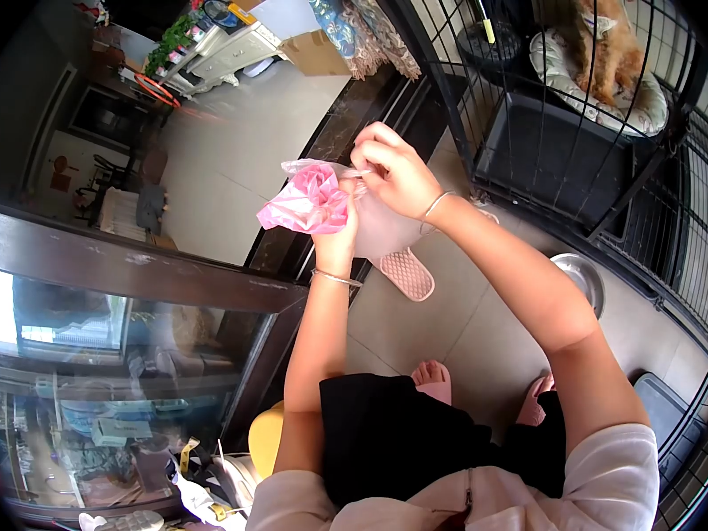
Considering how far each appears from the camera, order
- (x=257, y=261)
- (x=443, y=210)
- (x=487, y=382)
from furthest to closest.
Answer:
(x=257, y=261), (x=487, y=382), (x=443, y=210)

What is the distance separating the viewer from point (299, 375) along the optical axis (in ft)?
1.037

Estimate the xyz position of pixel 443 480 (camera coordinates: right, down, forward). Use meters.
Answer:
(0.097, 0.231, 0.212)

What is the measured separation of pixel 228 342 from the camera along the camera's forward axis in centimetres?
95.1

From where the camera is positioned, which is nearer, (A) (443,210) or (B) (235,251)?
(A) (443,210)

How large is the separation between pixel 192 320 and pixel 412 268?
30.56 inches

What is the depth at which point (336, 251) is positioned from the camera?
29.9 cm

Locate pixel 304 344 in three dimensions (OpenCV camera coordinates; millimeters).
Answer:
(-60, 96, 319)

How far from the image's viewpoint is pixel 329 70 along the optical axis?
925mm

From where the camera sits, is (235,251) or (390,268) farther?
(235,251)

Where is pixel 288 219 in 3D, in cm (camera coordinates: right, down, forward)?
(-7.4, -5.2, 29.7)

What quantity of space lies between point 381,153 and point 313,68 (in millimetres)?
1023

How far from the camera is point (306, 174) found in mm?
289

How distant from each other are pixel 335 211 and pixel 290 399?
24.2 cm

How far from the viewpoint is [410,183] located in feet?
0.867

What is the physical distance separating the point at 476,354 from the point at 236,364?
2.690ft

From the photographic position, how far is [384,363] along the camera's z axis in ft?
2.233

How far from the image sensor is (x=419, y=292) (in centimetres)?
66.1

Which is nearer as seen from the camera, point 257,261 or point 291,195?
point 291,195

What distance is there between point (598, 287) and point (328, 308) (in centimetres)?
56.8

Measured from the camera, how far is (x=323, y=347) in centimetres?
31.3

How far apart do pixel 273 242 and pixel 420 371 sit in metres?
0.622

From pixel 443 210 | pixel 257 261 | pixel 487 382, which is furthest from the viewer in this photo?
pixel 257 261
